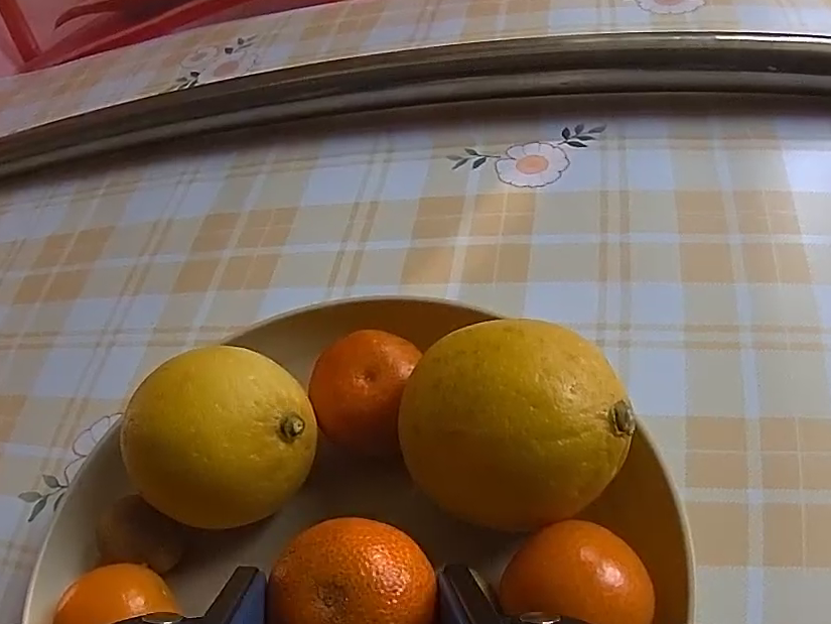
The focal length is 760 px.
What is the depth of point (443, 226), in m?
0.29
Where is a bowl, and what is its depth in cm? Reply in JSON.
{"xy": [640, 507], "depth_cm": 18.1}
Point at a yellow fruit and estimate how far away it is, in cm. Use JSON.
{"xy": [221, 429], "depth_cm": 20.1}
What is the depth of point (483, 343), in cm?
18.6
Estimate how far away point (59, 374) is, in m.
0.32
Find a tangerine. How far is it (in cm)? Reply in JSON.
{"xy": [355, 585], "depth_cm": 13.5}
